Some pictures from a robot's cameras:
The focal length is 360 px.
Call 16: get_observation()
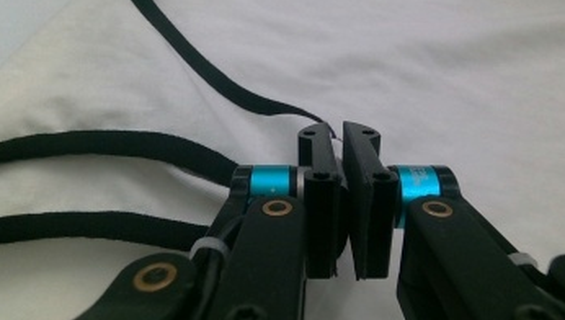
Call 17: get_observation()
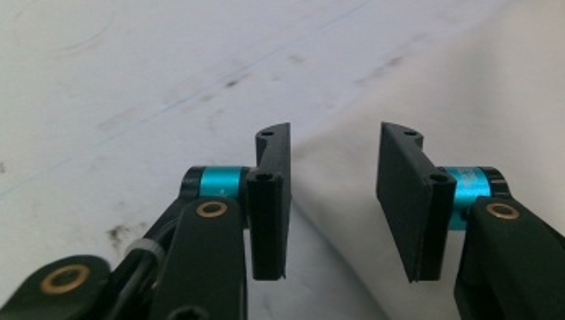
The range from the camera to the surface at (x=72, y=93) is 6.4 in.
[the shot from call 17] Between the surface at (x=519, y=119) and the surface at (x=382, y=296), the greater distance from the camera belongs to the surface at (x=519, y=119).
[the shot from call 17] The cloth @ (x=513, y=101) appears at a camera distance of 5.6 in.
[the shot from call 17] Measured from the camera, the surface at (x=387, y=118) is 5.7 in away.
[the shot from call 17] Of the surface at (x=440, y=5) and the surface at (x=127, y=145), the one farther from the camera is the surface at (x=440, y=5).
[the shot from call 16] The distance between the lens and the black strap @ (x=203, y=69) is 6.3 in.
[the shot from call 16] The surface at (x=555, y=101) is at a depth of 6.0 in.
